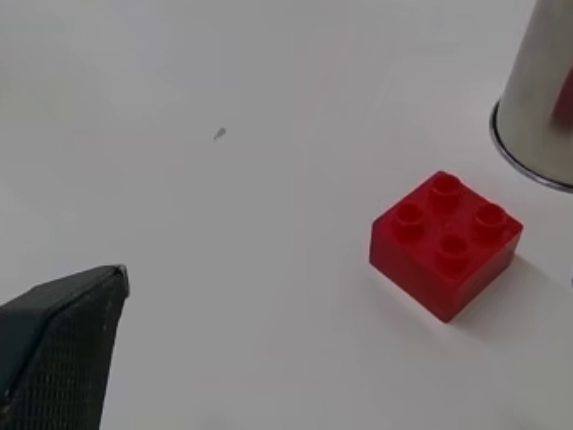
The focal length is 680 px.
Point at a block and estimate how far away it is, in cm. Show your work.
Position in the image: (447, 244)
Endpoints: (396, 203), (491, 280)
Size in the image = √((491 − 396)² + (280 − 203)²) = 122 px
Physical size ≈ 3.6 cm
Distance from the camera = focal length × physical size ÷ size in the image = 680 × 3.6 ÷ 122 = 20.1 cm
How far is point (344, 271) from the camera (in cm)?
20.8
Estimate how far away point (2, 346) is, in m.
0.071
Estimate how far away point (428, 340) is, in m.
0.191
